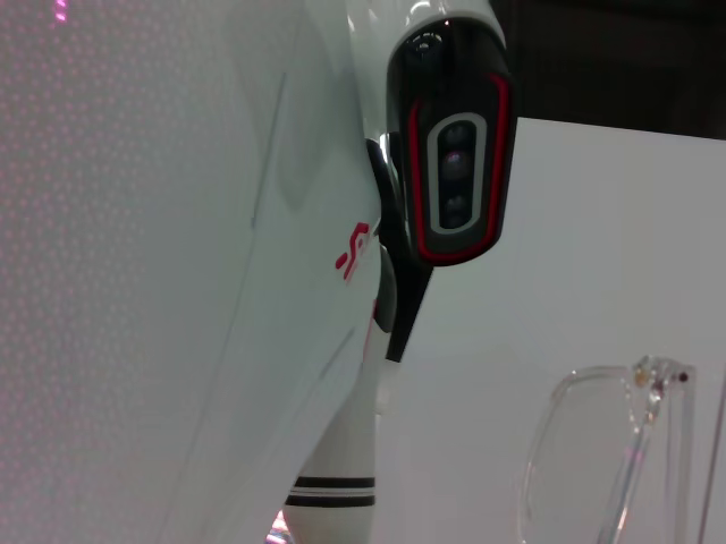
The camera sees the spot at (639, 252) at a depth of 903 mm.
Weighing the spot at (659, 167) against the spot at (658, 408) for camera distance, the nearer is the spot at (658, 408).
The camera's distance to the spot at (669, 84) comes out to 1406 mm.
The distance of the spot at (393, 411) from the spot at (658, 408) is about 315 mm.
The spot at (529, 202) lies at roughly 968 mm from the camera.
